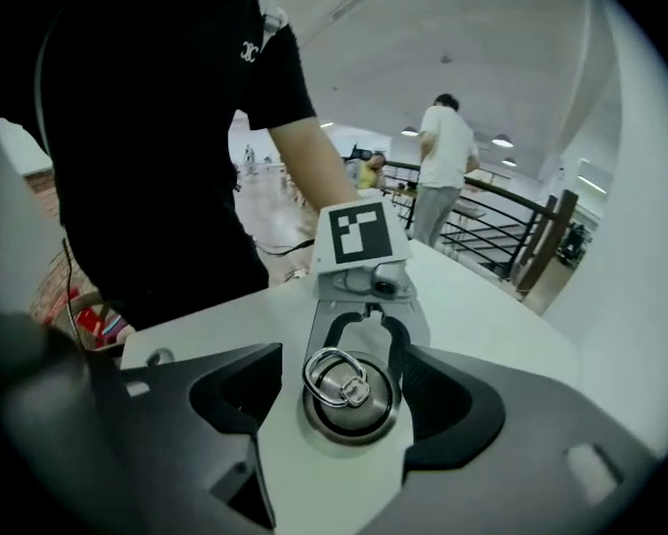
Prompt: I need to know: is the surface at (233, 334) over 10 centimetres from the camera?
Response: Yep

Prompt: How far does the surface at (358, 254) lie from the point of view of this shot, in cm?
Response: Approx. 13.9 centimetres

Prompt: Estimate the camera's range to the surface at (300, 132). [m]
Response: Approx. 0.212 metres

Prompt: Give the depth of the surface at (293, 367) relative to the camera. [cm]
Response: Approx. 19.0 centimetres

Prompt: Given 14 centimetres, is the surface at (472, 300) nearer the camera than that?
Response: Nope

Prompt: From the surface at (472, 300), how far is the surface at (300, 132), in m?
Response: Approx. 0.457 metres

